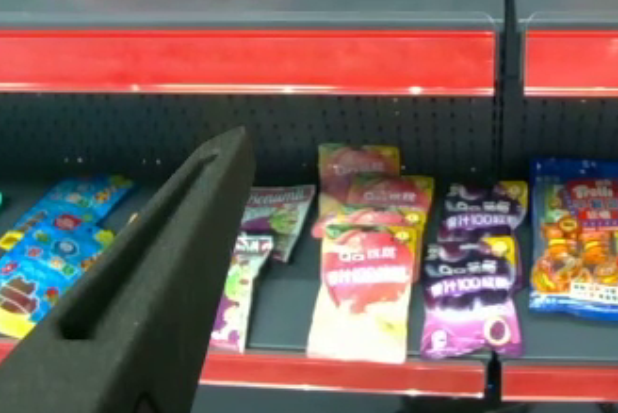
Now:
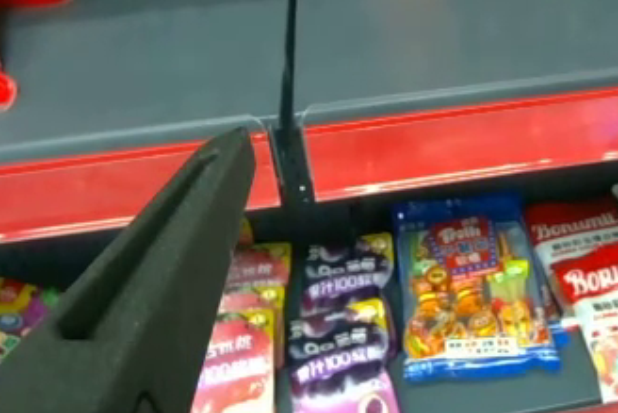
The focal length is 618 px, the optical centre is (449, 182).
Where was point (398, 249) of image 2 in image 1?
[533, 197]
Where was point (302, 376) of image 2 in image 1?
[435, 291]
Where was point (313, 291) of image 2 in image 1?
[451, 222]
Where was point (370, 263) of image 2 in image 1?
[505, 206]
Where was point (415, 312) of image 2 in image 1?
[544, 253]
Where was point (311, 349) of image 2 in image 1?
[445, 271]
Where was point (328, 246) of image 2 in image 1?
[468, 186]
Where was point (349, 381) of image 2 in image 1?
[478, 302]
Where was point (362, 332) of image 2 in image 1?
[492, 264]
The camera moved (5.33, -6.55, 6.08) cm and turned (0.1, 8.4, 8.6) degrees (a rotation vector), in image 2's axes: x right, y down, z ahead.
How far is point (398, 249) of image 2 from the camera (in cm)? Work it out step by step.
Same point in image 1: (533, 197)
Lens distortion: small
Without the rotation = (533, 197) rotated by (-0.1, -8.4, -8.6) degrees = (444, 192)
Shift in y = 192 − 249 = -57 px
Pixels from centre = 192 − 182 = 10 px
Depth = (focal length × move down − pixels from centre × move ahead) / shift = (618 × (-6.55) − 10 × 6.08) / (-57) = (-4047.9 − 60.8) / (-57) = -4108.7 / (-57) = 72.1 cm
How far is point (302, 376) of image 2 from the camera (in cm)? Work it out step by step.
Same point in image 1: (435, 291)
Lens distortion: small
Without the rotation = (435, 291) rotated by (-0.1, -8.4, -8.6) degrees = (361, 301)
Shift in y = 301 − 376 = -75 px
Pixels from centre = 301 − 182 = 119 px
Depth = (focal length × move down − pixels from centre × move ahead) / shift = (618 × (-6.55) − 119 × 6.08) / (-75) = (-4047.9 − 723.52) / (-75) = -4771.42 / (-75) = 63.6 cm
